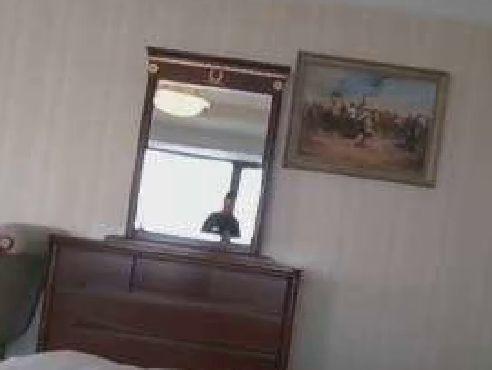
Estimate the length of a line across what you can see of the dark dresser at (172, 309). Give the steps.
Real span ~ 108.8 cm
Edges: (46, 291), (291, 327)
Span in the image = sqrt((291 - 46)**2 + (327 - 291)**2) = 248 px
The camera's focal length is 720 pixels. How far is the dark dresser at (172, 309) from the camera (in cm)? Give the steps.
Depth = focal length * real span / span in the image = 720 * 108.8 / 248 = 315.9 cm
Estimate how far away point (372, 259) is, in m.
3.608
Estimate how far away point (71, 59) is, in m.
3.573
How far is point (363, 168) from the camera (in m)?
3.594
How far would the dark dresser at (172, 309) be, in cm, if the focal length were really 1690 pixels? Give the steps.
Depth = focal length * real span / span in the image = 1690 * 108.8 / 248 = 741.4 cm
